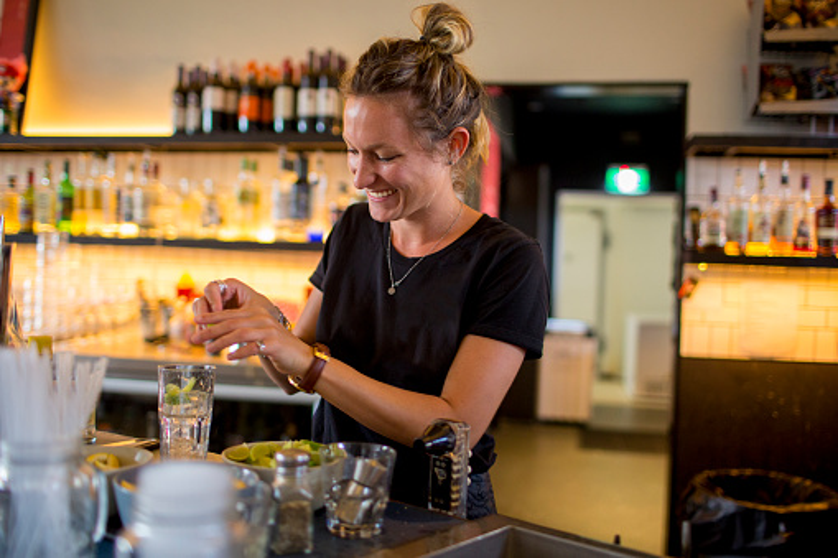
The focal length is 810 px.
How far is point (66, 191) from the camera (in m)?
4.137
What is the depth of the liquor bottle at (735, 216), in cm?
356.6
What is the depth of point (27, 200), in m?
4.102
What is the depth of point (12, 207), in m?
4.219
